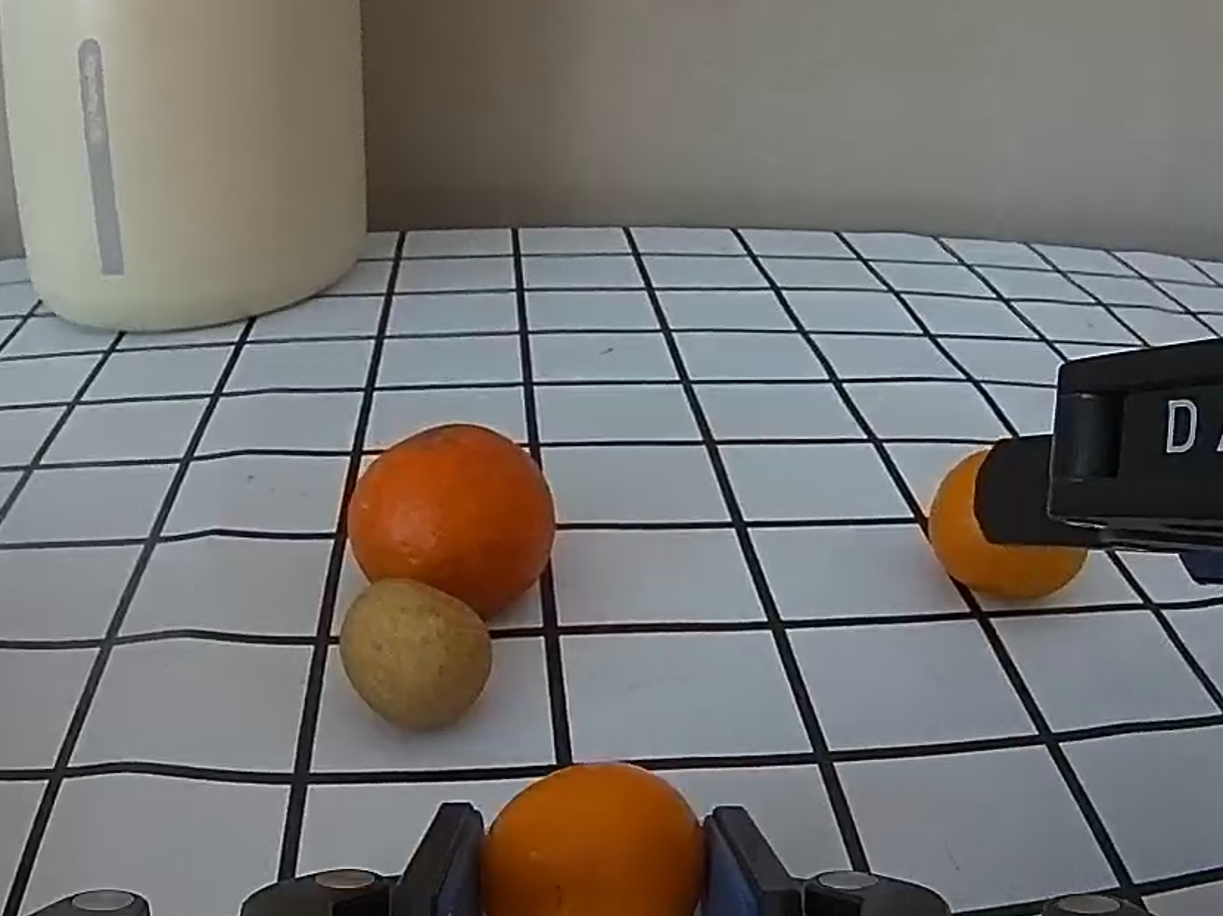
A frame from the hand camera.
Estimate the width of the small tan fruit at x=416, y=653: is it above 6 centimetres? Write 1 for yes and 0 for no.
0
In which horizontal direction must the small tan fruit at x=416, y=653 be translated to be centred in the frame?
right
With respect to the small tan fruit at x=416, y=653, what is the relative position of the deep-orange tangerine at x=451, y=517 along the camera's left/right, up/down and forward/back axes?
0.3 centimetres right, then 2.4 centimetres up, then 2.2 centimetres forward
